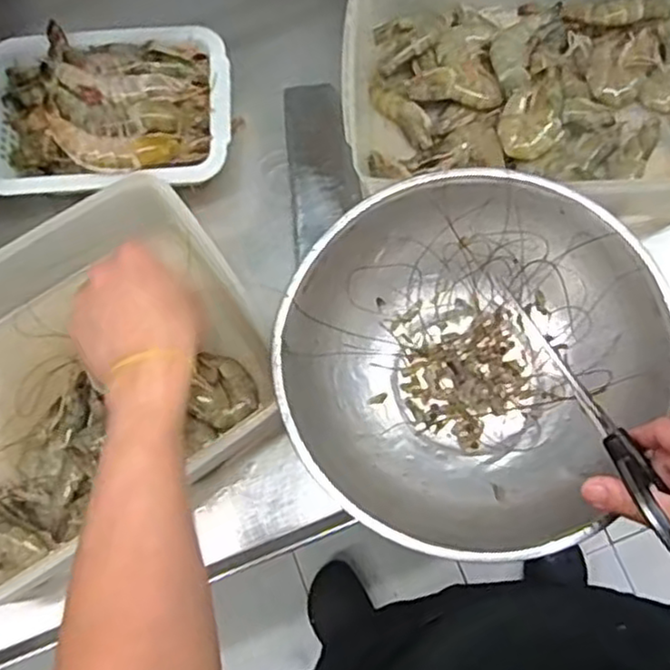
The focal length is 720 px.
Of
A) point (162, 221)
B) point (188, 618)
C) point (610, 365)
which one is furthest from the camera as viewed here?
point (162, 221)

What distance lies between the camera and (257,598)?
1379mm

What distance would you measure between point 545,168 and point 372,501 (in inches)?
13.75

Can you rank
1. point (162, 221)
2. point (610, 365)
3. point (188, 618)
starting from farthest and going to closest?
1. point (162, 221)
2. point (610, 365)
3. point (188, 618)

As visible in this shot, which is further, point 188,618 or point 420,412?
point 420,412

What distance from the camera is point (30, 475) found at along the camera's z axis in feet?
2.211

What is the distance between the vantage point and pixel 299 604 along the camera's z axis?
1.395 meters

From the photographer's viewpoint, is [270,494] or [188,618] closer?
[188,618]

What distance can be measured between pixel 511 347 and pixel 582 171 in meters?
0.181

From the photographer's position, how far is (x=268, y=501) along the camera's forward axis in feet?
2.192

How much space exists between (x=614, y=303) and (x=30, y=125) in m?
0.562

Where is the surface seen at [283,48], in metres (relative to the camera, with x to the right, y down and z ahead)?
(-0.054, -0.312, 0.805)

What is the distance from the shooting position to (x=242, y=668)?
1341mm

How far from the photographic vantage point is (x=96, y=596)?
1.344 ft

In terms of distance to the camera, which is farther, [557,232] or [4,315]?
[4,315]

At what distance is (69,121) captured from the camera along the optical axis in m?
0.678

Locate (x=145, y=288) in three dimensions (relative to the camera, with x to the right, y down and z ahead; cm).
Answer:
(-13.0, -3.2, 51.6)

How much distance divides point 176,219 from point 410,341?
0.244 metres

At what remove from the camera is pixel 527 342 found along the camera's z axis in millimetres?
667

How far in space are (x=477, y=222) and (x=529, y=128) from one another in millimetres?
113

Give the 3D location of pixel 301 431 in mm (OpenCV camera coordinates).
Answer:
(-24, 75, 560)

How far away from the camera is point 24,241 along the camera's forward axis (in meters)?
0.705
